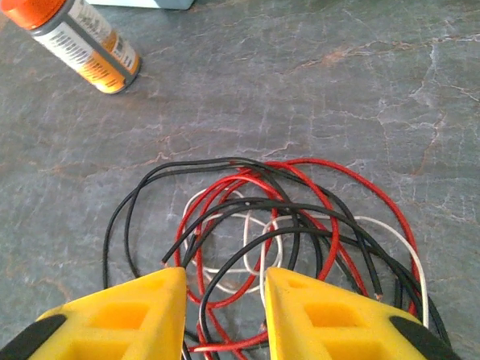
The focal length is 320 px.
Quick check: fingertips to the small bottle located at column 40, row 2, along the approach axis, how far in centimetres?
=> 18.6 cm.
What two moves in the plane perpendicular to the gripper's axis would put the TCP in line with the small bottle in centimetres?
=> 13.4 cm left, then 7.9 cm up.
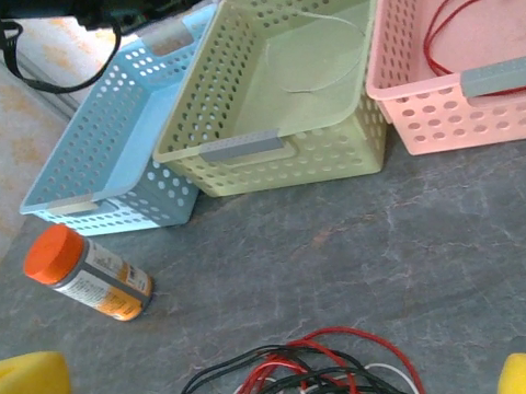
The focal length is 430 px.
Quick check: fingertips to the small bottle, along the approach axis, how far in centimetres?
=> 23.4 cm.
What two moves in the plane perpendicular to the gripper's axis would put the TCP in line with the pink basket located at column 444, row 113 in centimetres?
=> 11.3 cm right, then 0.4 cm up.
